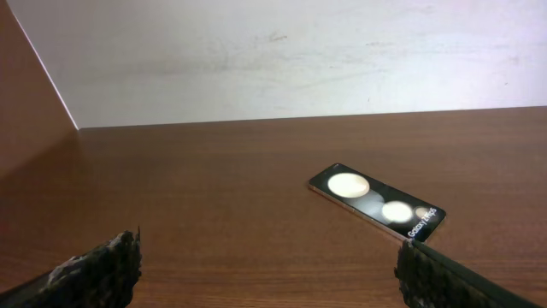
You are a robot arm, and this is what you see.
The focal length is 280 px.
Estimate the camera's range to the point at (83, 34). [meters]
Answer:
0.592 meters
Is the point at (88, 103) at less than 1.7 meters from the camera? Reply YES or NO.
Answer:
YES
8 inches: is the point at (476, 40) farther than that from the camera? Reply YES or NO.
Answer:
YES
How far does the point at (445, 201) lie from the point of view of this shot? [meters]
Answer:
0.358 meters
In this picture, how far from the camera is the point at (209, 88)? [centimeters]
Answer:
62.3 centimeters
